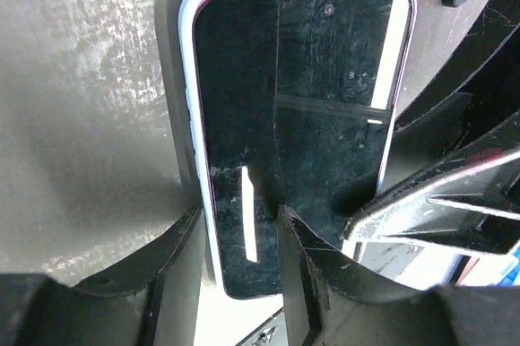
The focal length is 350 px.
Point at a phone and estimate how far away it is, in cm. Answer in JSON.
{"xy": [293, 53], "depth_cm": 11.5}
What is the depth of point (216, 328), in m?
0.205
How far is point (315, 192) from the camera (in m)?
0.151
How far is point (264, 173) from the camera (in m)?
0.139
